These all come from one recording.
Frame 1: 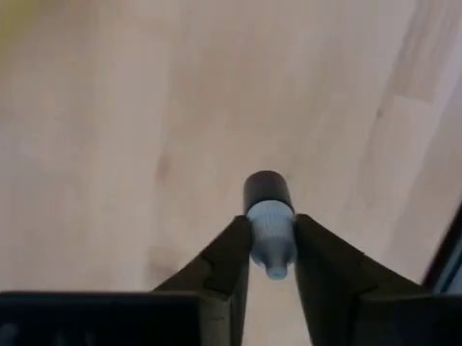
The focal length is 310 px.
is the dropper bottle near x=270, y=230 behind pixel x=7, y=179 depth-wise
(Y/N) N
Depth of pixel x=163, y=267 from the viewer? 244 mm
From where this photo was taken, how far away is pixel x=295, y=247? 90 mm
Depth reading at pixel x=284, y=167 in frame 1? 218 mm
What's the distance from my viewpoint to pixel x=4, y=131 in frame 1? 204 mm
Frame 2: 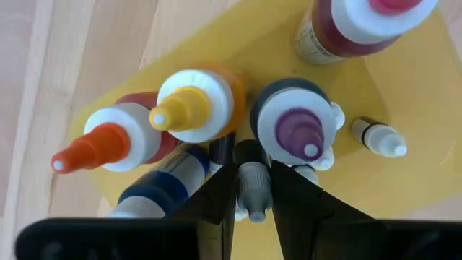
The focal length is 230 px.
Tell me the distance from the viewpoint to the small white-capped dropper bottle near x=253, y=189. 89 mm
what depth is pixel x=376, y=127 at 143 mm
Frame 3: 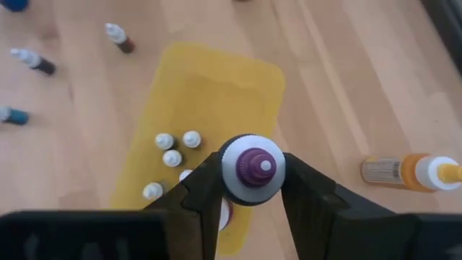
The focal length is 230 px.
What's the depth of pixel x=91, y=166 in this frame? 280 mm
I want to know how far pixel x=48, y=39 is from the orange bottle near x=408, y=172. 447 mm
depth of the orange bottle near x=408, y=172 200 mm
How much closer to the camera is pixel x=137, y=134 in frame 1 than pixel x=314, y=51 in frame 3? 90 mm
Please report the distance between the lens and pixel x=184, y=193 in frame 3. 67 mm
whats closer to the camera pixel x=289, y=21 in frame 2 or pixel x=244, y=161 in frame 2 pixel x=244, y=161 in frame 2
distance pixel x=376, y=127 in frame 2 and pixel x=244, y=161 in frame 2 93 mm
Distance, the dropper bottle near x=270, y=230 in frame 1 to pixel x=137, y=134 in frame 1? 141 mm
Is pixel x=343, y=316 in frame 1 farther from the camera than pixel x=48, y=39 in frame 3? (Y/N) N
